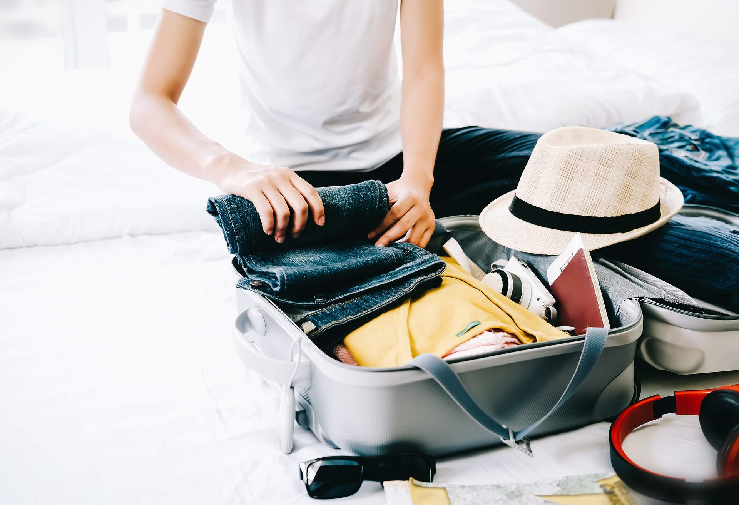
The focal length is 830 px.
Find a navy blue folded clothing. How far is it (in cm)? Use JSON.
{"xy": [326, 262], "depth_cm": 104.2}
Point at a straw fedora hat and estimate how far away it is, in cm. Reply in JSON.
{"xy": [583, 193], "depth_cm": 114.0}
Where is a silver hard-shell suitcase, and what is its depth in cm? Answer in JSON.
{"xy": [420, 396], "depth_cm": 87.2}
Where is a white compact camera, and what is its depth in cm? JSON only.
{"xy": [522, 288], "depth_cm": 110.4}
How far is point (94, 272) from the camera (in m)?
1.437
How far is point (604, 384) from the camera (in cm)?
95.4
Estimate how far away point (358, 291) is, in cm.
99.9
